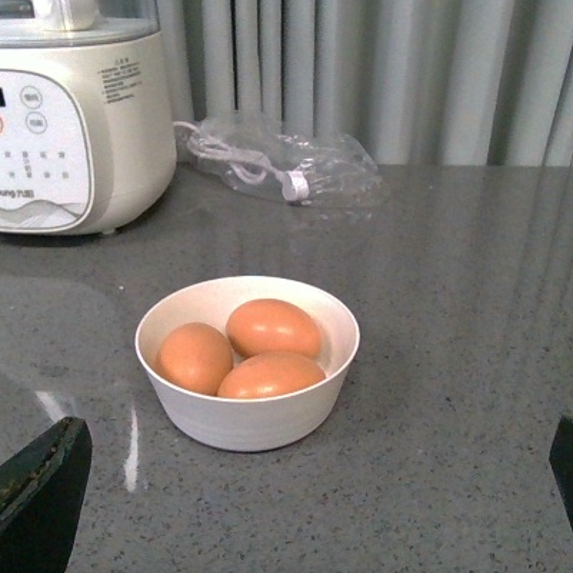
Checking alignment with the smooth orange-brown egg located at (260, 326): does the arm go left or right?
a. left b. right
a
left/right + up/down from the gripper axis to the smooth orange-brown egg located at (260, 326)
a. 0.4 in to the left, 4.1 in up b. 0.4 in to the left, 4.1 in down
b
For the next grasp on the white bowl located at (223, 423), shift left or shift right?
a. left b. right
a
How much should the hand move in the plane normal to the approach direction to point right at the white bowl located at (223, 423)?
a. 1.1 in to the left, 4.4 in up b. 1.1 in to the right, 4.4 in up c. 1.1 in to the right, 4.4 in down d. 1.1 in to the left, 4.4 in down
d
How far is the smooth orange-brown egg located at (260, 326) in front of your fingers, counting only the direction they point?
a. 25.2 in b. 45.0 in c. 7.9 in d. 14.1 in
c
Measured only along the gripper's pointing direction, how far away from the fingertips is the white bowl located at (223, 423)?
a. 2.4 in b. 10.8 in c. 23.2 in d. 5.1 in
d
